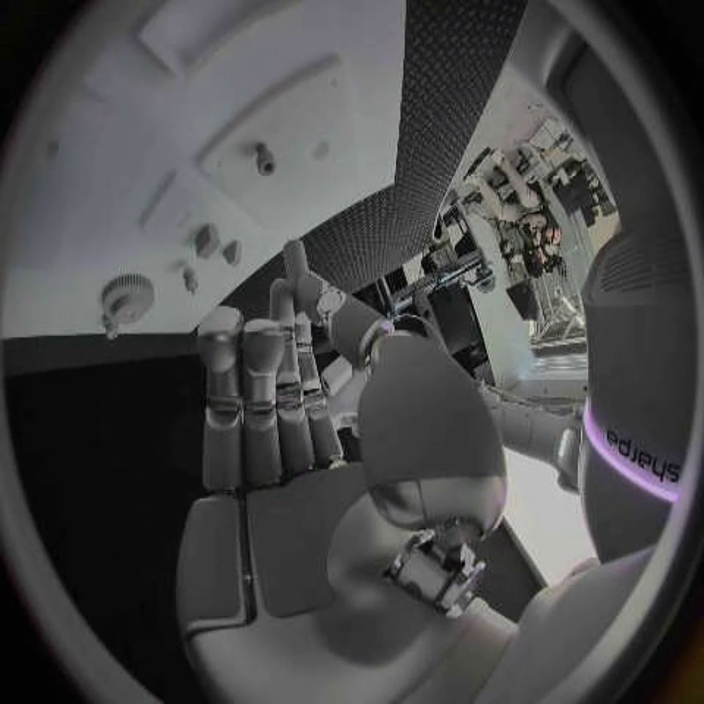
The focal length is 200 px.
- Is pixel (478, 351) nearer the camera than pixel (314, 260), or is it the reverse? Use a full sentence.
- Comparing how far pixel (478, 351) and pixel (314, 260) are from the camera, the nearer is pixel (314, 260).
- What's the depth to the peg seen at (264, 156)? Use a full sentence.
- Seen from the camera, the peg seen at (264, 156) lies at a depth of 0.10 metres.
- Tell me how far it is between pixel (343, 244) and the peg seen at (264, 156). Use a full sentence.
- The actual distance between pixel (343, 244) and the peg seen at (264, 156) is close to 0.23 metres.
